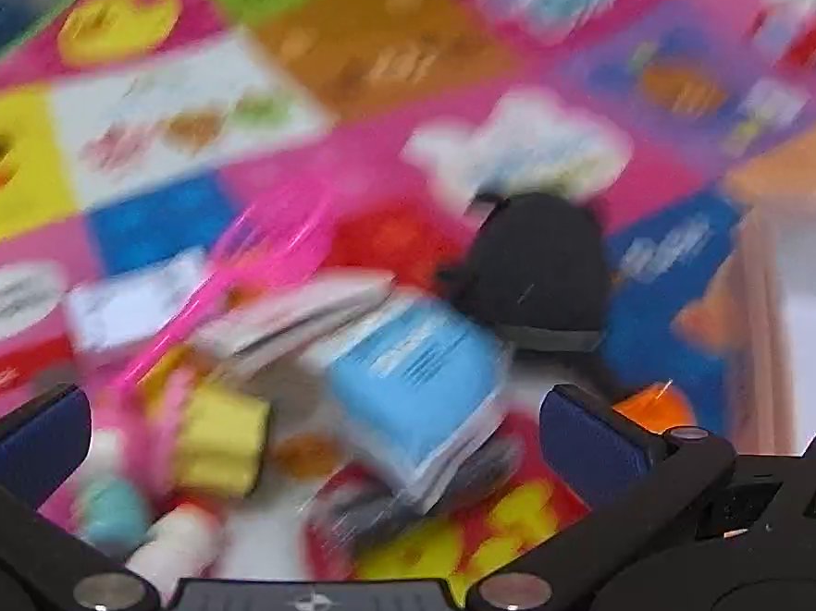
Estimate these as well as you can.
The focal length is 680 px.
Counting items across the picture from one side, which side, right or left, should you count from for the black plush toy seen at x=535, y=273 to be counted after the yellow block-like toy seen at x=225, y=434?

Left

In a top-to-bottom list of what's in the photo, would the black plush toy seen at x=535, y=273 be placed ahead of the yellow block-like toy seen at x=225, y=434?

Yes

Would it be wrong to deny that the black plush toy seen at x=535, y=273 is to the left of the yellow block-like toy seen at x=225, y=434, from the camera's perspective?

No

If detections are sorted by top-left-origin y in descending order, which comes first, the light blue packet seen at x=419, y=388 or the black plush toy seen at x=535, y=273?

The light blue packet

